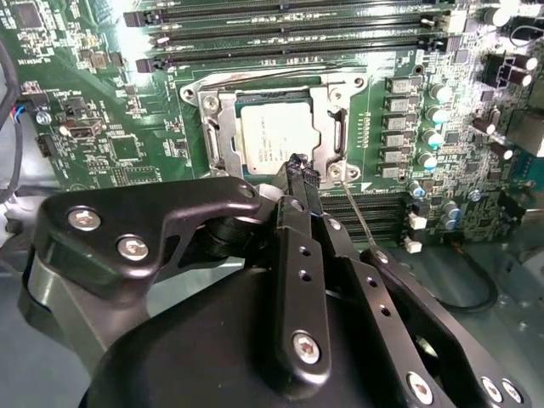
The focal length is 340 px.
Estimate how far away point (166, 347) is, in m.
0.059
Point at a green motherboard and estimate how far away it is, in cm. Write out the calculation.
Pixel: (399, 93)
Edges: (35, 121), (526, 121)
Span in the image = 526 - 35 = 491 px
Real span ≈ 27.9 cm
Depth = focal length · real span / span in the image = 340 · 27.9 / 491 = 19.3 cm
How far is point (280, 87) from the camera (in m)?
0.183
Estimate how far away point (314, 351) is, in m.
0.063
